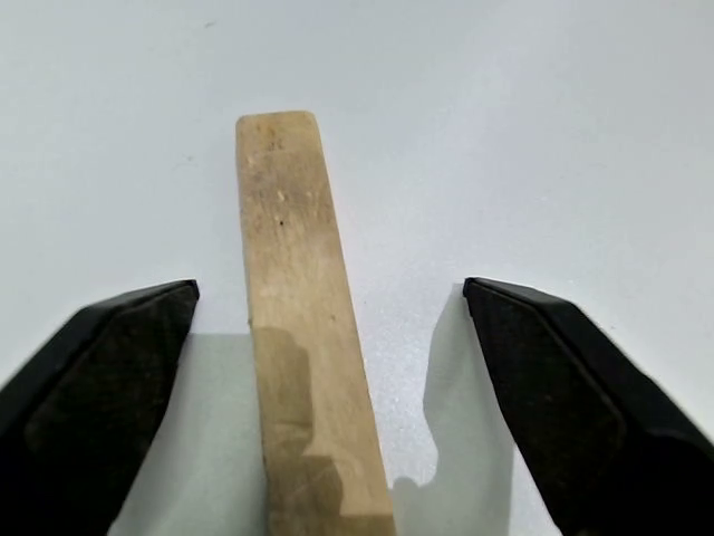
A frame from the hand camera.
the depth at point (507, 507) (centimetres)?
8.3 centimetres from the camera.
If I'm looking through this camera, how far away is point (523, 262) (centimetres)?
It's about 10.6 centimetres away.
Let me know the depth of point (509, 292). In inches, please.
Around 3.1 inches.
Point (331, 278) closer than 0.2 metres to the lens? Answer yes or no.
yes
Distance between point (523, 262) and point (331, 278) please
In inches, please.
About 2.5 inches, straight-line.
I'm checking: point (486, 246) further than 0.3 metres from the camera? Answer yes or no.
no
